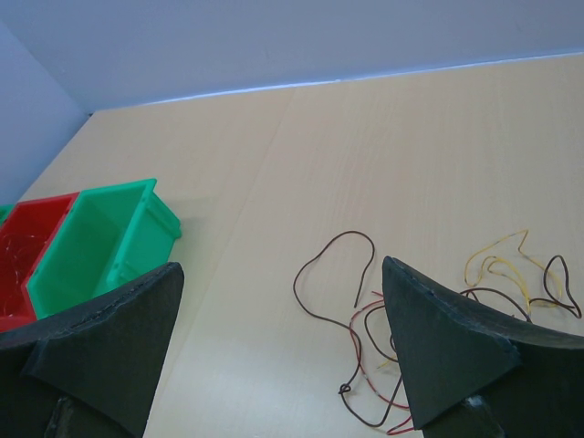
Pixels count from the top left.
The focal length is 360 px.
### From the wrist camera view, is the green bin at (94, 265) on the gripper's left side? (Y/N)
Y

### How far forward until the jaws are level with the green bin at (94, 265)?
18.1 centimeters.

